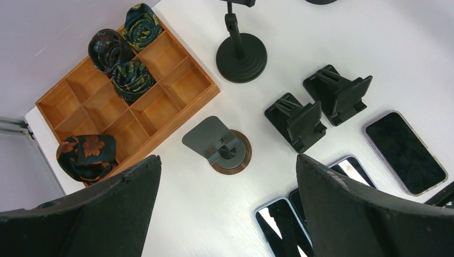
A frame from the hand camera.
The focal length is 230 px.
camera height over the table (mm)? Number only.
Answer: 480
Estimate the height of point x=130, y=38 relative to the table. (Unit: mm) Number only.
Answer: 48
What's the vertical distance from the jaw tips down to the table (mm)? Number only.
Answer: 332
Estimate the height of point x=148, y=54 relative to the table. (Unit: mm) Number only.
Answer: 30
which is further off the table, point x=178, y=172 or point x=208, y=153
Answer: point x=208, y=153
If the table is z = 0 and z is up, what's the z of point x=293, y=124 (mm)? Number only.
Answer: 105
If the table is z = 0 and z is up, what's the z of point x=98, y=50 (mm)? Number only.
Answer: 56
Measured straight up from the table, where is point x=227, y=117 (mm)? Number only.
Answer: 0
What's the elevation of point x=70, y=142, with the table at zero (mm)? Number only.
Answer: 113
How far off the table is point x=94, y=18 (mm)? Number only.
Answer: 62
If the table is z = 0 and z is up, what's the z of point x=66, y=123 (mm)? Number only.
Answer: 43
